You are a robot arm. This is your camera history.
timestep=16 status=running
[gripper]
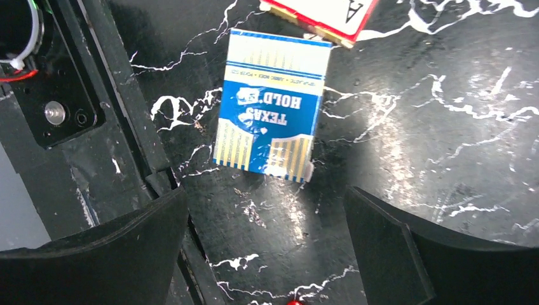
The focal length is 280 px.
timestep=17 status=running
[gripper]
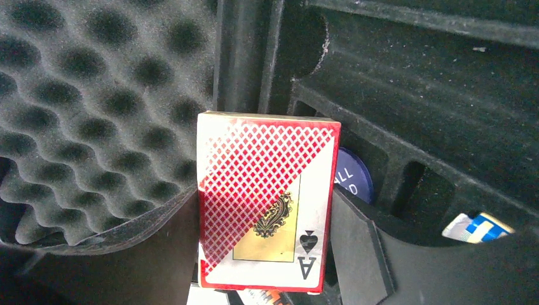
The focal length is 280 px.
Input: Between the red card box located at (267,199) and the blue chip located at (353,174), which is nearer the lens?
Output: The red card box.
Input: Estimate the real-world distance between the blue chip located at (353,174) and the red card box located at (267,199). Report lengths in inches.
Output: ~2.1 inches.
